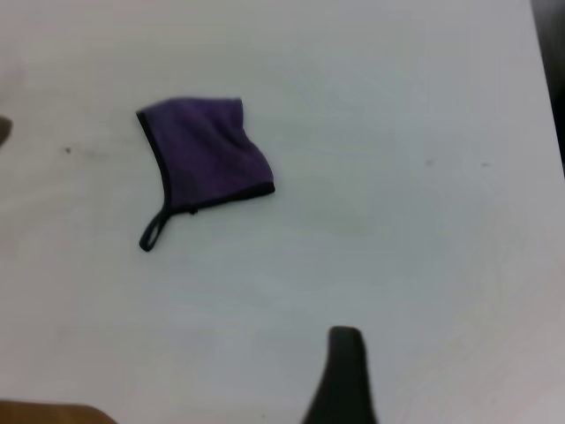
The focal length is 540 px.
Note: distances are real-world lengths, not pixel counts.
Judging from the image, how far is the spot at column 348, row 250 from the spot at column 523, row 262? around 7 inches
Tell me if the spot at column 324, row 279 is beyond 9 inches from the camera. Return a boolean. true
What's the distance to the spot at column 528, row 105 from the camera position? around 24 inches
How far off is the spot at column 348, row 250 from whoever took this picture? around 21 inches
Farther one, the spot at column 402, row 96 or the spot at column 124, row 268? the spot at column 402, row 96
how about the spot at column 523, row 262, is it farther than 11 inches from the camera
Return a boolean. true
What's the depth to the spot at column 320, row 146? around 22 inches
